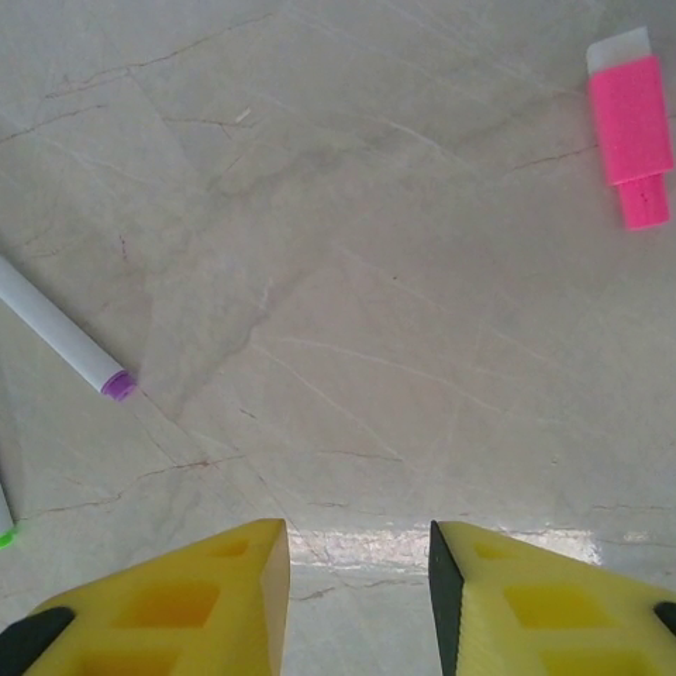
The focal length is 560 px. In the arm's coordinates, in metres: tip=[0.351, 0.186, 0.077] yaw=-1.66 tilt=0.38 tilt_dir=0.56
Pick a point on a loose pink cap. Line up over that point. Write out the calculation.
Loose pink cap: at (628, 126)
Where the gripper would land: (412, 431)
Error right in the image: about 0.048 m
Error up in the image: about 0.076 m
Image right, in the arm's axes = (cos(yaw), sin(yaw)) = (cos(-1.66), sin(-1.66)) = (-0.089, -0.996)
Image up, in the arm's axes = (-sin(yaw), cos(yaw)) = (0.996, -0.089)
Move = error right * image right + error up * image up = 0.048 * (-0.089, -0.996) + 0.076 * (0.996, -0.089) = (0.071, -0.055) m
Goal = tip + move = (0.351, 0.186) + (0.071, -0.055) = (0.422, 0.131) m
Length of the move = sqrt(0.071^2 + (-0.055)^2) = 0.090 m
Lined up before the move (within 0.02 m)? 0.090 >= 0.02, so no
